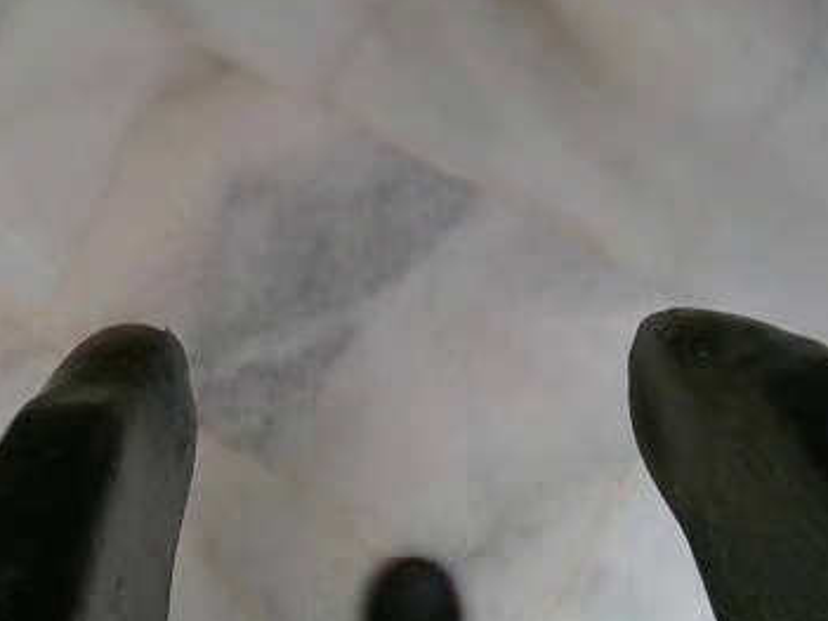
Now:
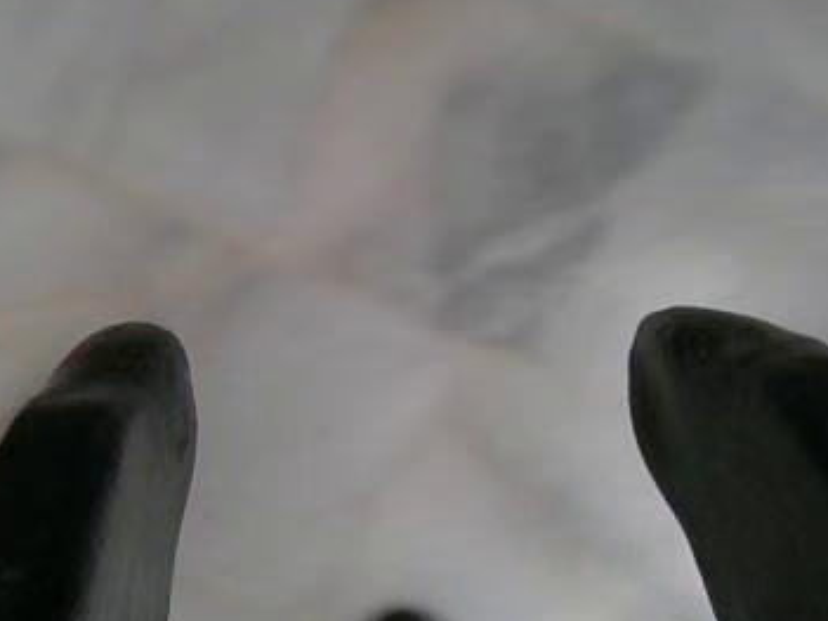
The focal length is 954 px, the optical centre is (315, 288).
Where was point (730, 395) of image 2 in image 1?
on the gripper
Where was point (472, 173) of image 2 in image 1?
[234, 270]
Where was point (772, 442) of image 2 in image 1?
on the gripper
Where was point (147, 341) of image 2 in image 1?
on the gripper
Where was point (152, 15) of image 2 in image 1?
out of view
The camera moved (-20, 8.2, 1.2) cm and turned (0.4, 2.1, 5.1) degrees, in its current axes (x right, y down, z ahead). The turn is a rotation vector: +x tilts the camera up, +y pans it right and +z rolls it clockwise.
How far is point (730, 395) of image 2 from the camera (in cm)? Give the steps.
Match in image 1: it moves with the camera, so can't triangulate
Depth by eye ≈ 8.1 cm
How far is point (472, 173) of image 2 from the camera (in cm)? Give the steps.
Match in image 1: (234, 270)
Lens distortion: small
Without the rotation = (234, 270) rotated by (-0.4, -2.1, -5.1) degrees = (198, 285)
Disparity in x = 198 - 472 = -274 px
Pixels from centre = 198 - 315 = -117 px
Depth = (focal length × move right - pixels from centre × move ahead) / disparity = (954 × (-20) - (-117) × 1.2) / (-274) = (-19080 - (-140.4)) / (-274) = -18939.6 / (-274) = 69.1 cm
